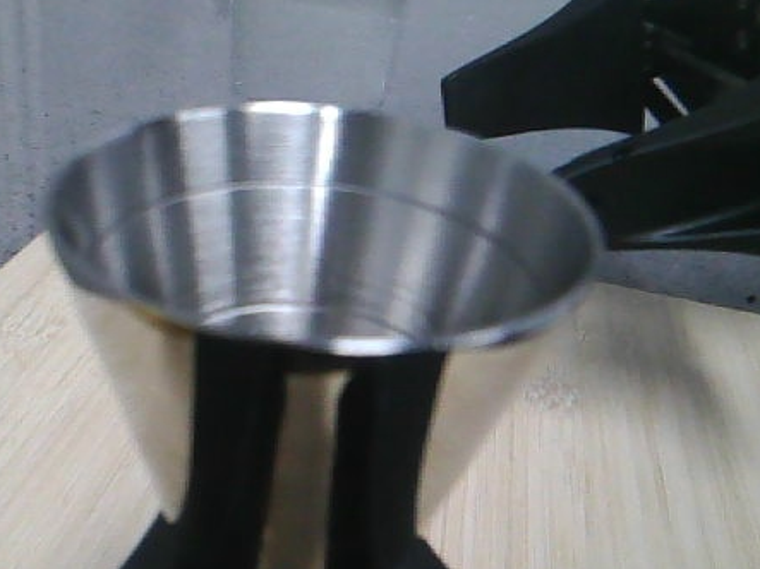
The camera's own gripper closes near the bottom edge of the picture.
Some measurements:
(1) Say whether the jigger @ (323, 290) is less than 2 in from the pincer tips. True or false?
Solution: true
